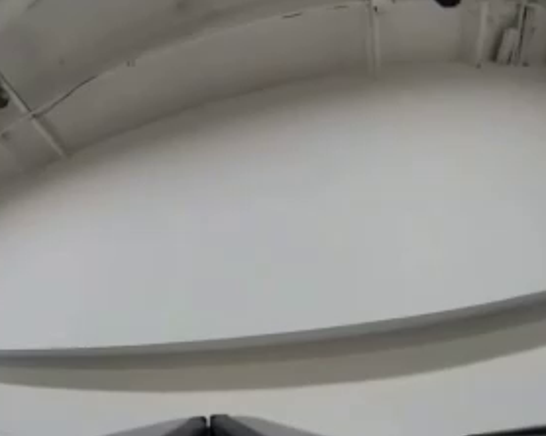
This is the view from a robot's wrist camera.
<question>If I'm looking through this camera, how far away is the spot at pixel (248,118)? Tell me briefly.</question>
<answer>Maybe 171.5 cm.</answer>
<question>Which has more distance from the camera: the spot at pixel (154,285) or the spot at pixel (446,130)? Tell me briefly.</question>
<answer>The spot at pixel (446,130) is deeper.</answer>
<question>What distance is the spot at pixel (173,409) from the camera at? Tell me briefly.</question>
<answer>The depth is 88.9 cm.</answer>
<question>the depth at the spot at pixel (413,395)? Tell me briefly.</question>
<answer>Depth: 85.5 cm.</answer>
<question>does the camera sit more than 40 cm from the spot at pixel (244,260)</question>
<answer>Yep</answer>
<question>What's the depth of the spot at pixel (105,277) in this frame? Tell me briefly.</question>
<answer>Its depth is about 112.9 cm.</answer>
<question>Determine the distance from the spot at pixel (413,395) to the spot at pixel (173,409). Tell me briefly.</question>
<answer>Straight line: 84.2 cm.</answer>
